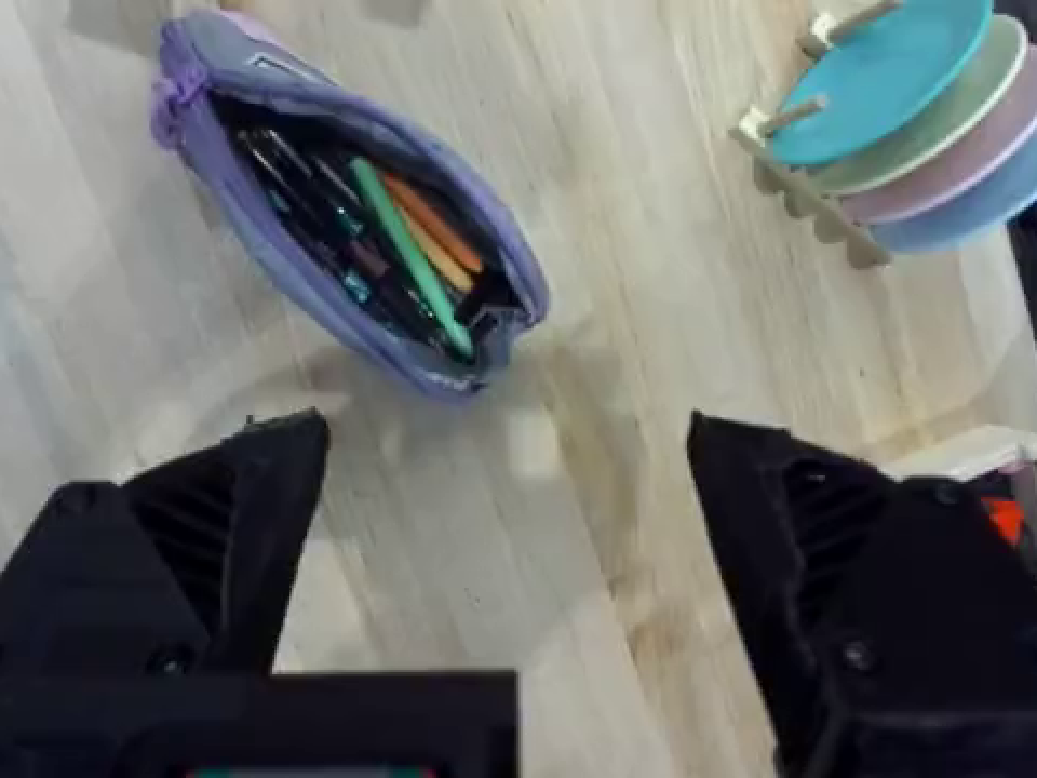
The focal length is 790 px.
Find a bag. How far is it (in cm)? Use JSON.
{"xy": [234, 83], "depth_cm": 32.2}
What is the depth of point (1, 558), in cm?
40.2
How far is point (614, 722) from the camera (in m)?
0.471
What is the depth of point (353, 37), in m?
0.415
